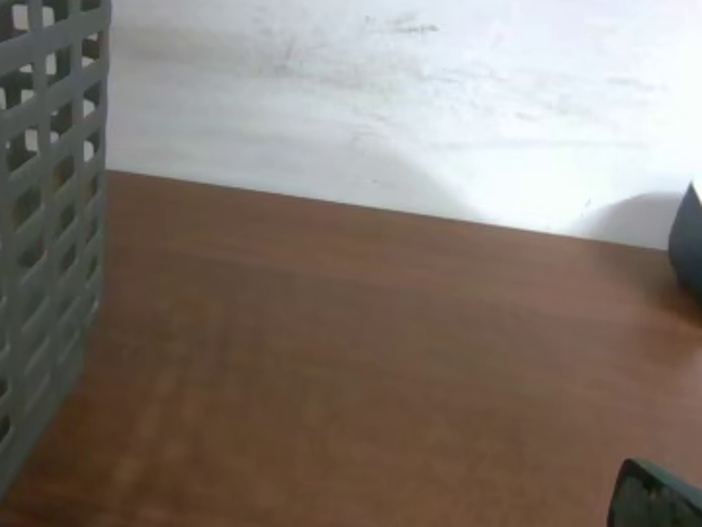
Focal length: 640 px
Which of the point at (131, 479) or the point at (562, 393) is the shorter distance from the camera?
point at (131, 479)

Give the depth of the point at (38, 219) relative to the camera. I need it in centimeters.
25.3

Is the camera closer to the point at (603, 313) than to the point at (367, 229)? Reply YES or NO.
YES

What is the distance between the point at (562, 393) and the point at (38, 219), measured point to point in centimeters?
32.2

How much distance separates the camera from the point at (507, 526) in centimeters?
31.2

Please estimate how far the point at (131, 479) lies from the point at (507, 526). I need it in centimeters.
18.8

Say the depth of the point at (229, 159). I need it in centimeters.
65.6

From the point at (229, 159), how far is the point at (603, 313) in centimeters?
38.6

